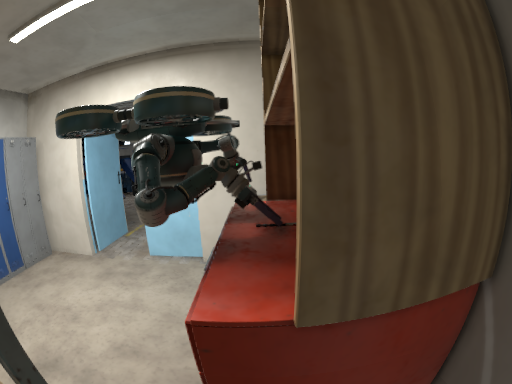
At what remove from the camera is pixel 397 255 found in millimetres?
252

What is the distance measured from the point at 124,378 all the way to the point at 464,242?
68.18 inches

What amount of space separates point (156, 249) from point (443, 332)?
3088mm

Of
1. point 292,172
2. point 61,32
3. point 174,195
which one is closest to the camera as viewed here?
point 174,195

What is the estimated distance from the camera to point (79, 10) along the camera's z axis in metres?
1.123

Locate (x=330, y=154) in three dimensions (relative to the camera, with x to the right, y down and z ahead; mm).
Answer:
(76, -38, 232)

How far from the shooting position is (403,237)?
248 mm

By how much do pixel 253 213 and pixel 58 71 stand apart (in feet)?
10.870

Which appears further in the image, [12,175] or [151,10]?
[12,175]

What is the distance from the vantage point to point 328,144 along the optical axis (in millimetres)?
230

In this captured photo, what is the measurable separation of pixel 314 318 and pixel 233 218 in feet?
1.859

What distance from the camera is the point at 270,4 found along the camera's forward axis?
55.1cm

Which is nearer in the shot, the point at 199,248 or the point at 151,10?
the point at 151,10

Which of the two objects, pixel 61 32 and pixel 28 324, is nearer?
pixel 28 324

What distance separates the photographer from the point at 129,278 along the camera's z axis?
2.259 m

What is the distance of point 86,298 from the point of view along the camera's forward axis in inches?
69.36

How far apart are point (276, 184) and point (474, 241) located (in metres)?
0.857

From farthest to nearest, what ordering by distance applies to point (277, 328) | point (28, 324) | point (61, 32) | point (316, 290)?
point (61, 32) → point (28, 324) → point (277, 328) → point (316, 290)

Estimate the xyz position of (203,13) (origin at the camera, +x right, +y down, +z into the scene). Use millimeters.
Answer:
(-472, -1605, 1665)

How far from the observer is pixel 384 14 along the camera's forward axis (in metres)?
0.201

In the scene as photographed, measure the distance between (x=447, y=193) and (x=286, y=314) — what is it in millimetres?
277

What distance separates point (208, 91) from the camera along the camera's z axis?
573mm

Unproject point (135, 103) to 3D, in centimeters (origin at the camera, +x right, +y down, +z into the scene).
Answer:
(-31.4, -23.1, 53.1)
